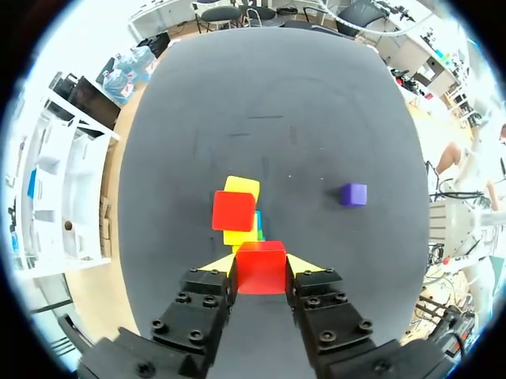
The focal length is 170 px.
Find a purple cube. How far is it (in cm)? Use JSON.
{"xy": [353, 193], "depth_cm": 21.1}
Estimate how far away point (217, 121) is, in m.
0.262
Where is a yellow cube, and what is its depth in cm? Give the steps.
Location: (234, 185)
Edges: (226, 181), (259, 191)
Apparent size = √((259 - 226)² + (191 - 181)²) = 34 px
Physical size ≈ 3.4 cm
Distance from the camera = focal length · physical size / apparent size = 170 · 3.4 / 34 = 17.0 cm
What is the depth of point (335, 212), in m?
0.237
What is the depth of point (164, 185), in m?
0.248
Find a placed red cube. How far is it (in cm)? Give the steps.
Location: (232, 207)
Edges: (212, 210), (253, 213)
Apparent size = √((253 - 212)² + (213 - 210)²) = 41 px
Physical size ≈ 3.2 cm
Distance from the camera = focal length · physical size / apparent size = 170 · 3.2 / 41 = 13.3 cm
